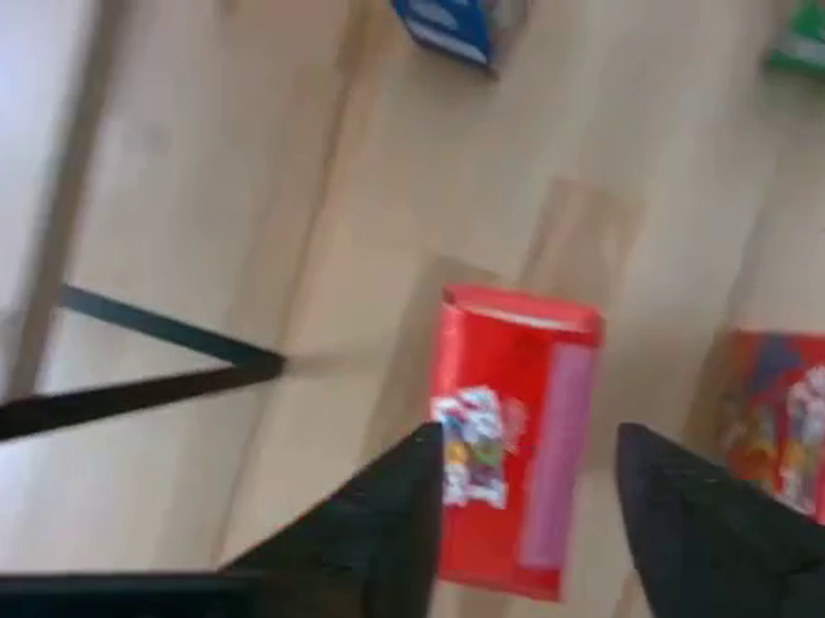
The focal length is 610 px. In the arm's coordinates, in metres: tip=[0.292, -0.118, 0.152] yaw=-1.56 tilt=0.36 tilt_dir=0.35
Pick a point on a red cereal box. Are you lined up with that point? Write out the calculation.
Red cereal box: at (519, 339)
Spot straight below the gripper: (538, 422)
Offset right in the picture ≈ -0.005 m
Offset up in the picture ≈ 0.019 m
Picture right, in the arm's axes = (cos(yaw), sin(yaw)) = (cos(-1.56), sin(-1.56)) = (0.011, -1.000)
Picture up, in the arm's axes = (-sin(yaw), cos(yaw)) = (1.000, 0.011)
Move = offset right × picture right + offset up × picture up = -0.005 × (0.011, -1.000) + 0.019 × (1.000, 0.011) = (0.019, 0.005) m
Goal = tip + move = (0.292, -0.118) + (0.019, 0.005) = (0.311, -0.113) m
Distance to move = √(0.019² + 0.005²) = 0.01965 m
Lined up (within 0.02 m)? 0.01965 < 0.02, so yes
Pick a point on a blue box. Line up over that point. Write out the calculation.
Blue box: at (468, 29)
Spot straight below the gripper: (538, 422)
Offset right in the picture ≈ -0.028 m
Offset up in the picture ≈ 0.132 m
Picture right, in the arm's axes = (cos(yaw), sin(yaw)) = (cos(-1.56), sin(-1.56)) = (0.011, -1.000)
Picture up, in the arm's axes = (-sin(yaw), cos(yaw)) = (1.000, 0.011)
Move = offset right × picture right + offset up × picture up = -0.028 × (0.011, -1.000) + 0.132 × (1.000, 0.011) = (0.132, 0.029) m
Goal = tip + move = (0.292, -0.118) + (0.132, 0.029) = (0.424, -0.089) m
Distance to move = √(0.132² + 0.029²) = 0.135 m
Lined up to begin with (within 0.02 m)? 0.135 ≥ 0.02, so no
